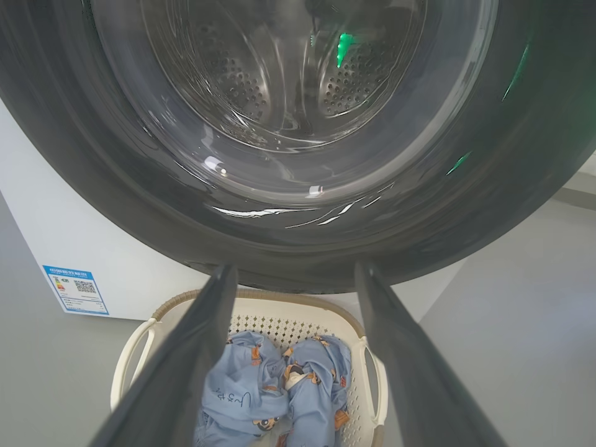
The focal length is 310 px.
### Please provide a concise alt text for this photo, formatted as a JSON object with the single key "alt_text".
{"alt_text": "A view from a gripper of a front-loading washing machine with a basket of patterned fabric on the floor in front of it."}

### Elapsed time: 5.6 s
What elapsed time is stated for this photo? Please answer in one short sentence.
The stated elapsed time is 5.6 s.

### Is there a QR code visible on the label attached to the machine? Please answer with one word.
Yes

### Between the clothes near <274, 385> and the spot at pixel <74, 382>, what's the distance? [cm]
28.3 cm

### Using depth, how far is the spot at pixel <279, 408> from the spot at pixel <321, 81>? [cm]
38.6 cm

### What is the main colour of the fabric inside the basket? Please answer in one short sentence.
The fabric is mainly blue.

